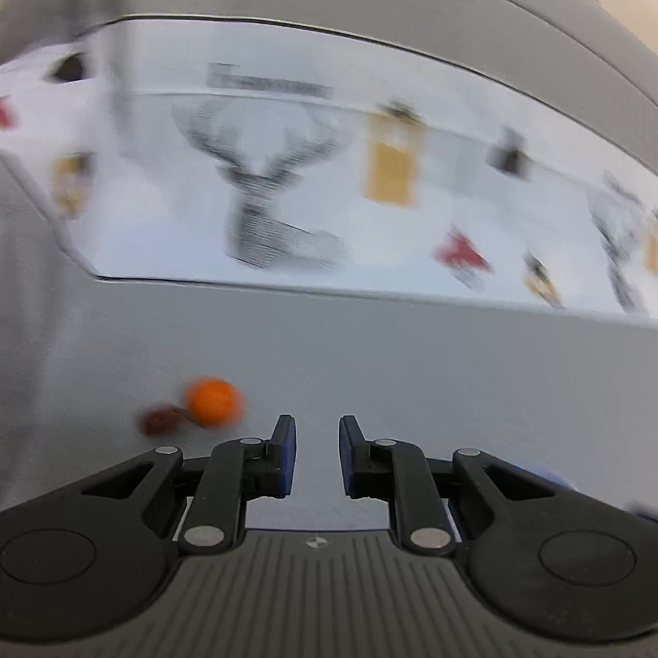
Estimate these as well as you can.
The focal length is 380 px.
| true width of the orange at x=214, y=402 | 41 millimetres |
